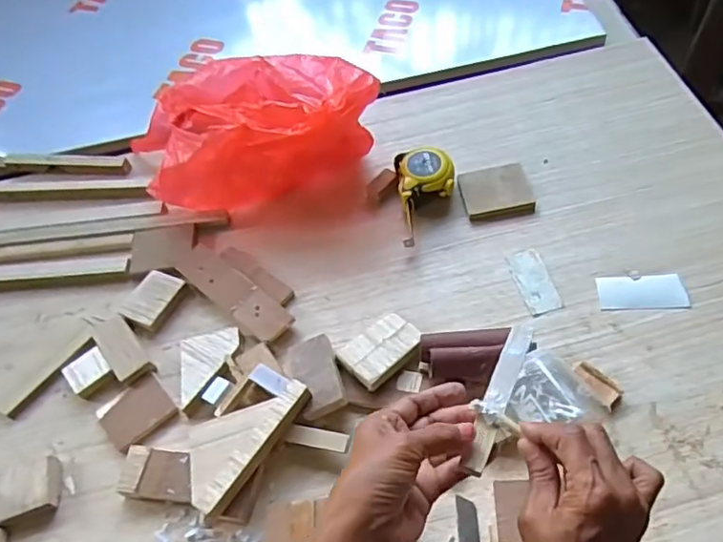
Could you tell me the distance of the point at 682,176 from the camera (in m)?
0.666

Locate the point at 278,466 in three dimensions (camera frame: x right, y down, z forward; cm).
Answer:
(-7.7, 18.2, 55.1)

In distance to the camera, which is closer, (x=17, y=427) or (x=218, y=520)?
(x=218, y=520)

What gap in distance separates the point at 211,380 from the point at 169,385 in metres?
0.057

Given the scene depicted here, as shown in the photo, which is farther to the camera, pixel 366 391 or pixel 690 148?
pixel 690 148

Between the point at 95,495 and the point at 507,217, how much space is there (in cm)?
51.8

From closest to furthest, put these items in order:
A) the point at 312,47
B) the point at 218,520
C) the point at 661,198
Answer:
the point at 218,520 < the point at 661,198 < the point at 312,47

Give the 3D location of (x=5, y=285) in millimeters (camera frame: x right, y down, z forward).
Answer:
(-423, 18, 728)

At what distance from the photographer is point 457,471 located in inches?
14.68

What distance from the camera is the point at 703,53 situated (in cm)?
160.5

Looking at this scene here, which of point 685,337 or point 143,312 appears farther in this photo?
point 143,312

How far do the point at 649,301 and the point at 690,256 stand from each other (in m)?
0.078

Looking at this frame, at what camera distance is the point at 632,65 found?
78.4 centimetres

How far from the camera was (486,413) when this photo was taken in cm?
38.0

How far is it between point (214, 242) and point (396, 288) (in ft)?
0.757

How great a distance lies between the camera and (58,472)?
1.879 ft

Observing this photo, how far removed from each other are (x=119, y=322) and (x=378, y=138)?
38.0 cm

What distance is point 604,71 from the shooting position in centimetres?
79.1

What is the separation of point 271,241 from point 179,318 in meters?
0.135

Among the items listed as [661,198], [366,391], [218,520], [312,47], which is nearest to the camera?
[218,520]

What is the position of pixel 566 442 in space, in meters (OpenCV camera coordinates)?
(0.121, 0.101, 0.337)

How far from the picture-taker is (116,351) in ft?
2.054

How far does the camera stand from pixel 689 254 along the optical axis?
614 mm
